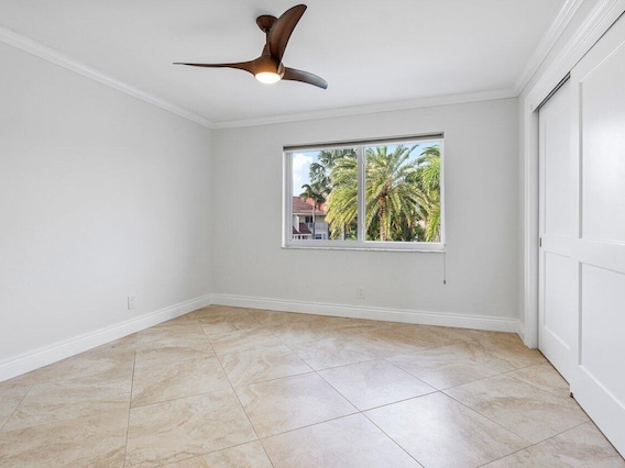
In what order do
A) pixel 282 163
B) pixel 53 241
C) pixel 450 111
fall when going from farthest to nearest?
pixel 282 163
pixel 450 111
pixel 53 241

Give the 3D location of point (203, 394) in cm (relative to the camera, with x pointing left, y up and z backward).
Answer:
(67, -98, -216)

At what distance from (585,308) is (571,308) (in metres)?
0.22

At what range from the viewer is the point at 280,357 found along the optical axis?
276cm

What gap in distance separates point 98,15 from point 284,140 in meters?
2.26

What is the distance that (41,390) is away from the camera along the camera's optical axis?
2201 millimetres

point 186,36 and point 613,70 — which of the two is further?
point 186,36

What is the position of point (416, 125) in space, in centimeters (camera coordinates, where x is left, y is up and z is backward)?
(-107, 112, -366)

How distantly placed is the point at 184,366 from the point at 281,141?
269 cm

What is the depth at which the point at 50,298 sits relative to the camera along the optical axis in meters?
2.62

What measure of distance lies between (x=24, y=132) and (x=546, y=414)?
370cm

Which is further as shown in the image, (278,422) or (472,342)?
(472,342)

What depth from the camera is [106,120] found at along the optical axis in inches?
121

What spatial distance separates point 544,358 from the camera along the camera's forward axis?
2692mm

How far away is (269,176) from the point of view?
168 inches

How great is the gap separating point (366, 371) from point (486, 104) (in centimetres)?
272

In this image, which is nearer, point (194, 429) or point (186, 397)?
point (194, 429)

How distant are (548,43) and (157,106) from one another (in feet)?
11.2

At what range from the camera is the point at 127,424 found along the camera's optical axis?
183 centimetres

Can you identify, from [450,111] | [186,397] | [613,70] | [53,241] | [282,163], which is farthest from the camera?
[282,163]

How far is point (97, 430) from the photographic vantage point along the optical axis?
1.78 m

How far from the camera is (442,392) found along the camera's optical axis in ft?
7.14

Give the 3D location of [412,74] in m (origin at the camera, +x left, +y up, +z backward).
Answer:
(-0.84, 1.36, -3.02)
